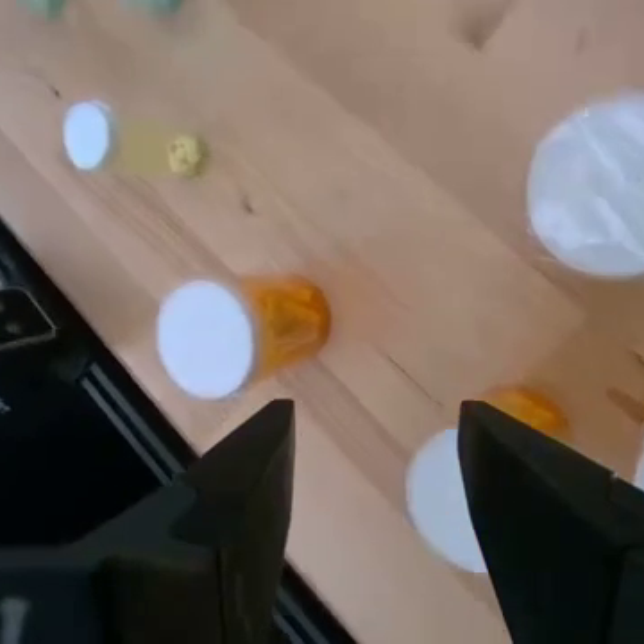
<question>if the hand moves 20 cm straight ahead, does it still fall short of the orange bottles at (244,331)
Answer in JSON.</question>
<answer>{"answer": false}</answer>
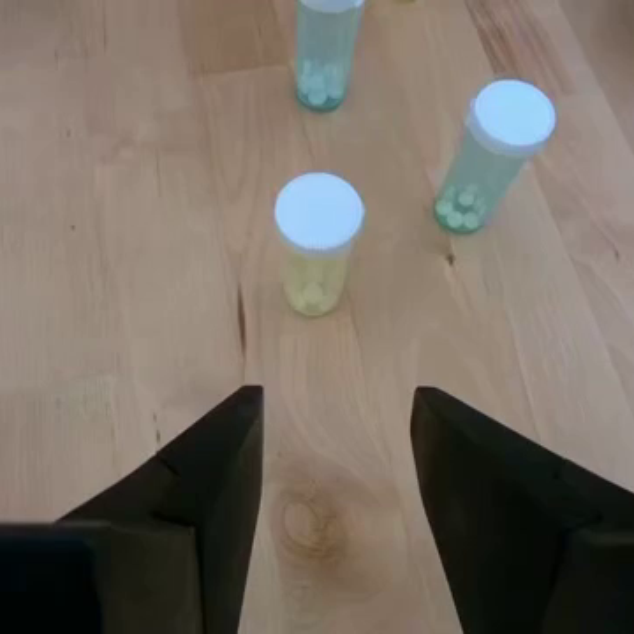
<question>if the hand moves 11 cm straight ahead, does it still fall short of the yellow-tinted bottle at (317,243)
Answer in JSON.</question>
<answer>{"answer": false}</answer>
